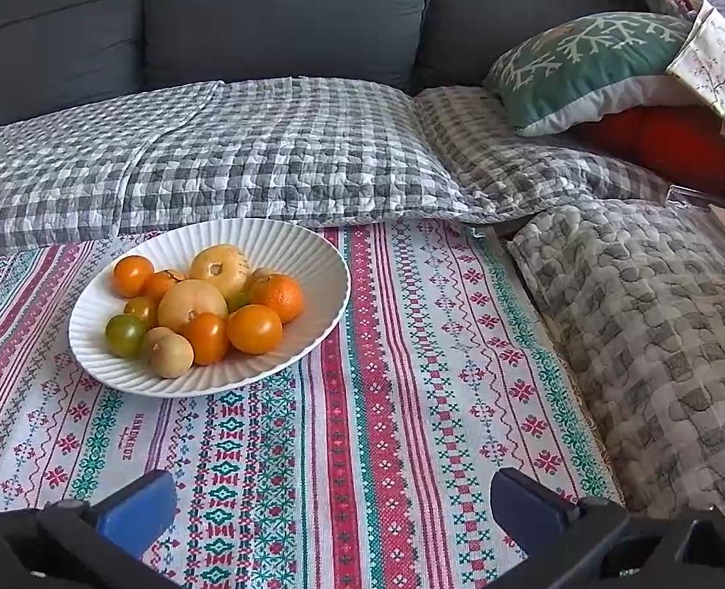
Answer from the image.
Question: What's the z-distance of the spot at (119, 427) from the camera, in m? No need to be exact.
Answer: 0.29

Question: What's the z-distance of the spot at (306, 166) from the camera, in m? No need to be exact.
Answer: 0.50

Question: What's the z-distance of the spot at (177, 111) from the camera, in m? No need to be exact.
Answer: 0.71

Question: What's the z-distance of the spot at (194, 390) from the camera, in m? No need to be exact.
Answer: 0.27

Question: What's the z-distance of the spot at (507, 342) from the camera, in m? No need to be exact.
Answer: 0.36

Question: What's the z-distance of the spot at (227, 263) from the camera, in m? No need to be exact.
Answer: 0.37

